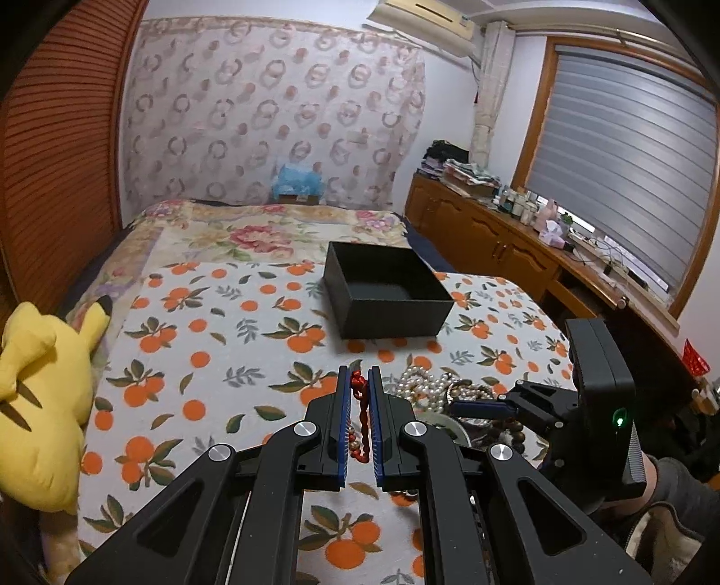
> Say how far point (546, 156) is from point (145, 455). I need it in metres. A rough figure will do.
around 2.36 metres
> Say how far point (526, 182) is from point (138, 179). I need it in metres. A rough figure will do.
around 2.95 metres
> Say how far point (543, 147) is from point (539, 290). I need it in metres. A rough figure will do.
around 1.19 metres
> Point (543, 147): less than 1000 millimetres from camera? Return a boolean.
false
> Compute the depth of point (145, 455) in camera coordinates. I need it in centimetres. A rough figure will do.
around 14 centimetres
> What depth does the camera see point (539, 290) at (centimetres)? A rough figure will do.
around 125 centimetres
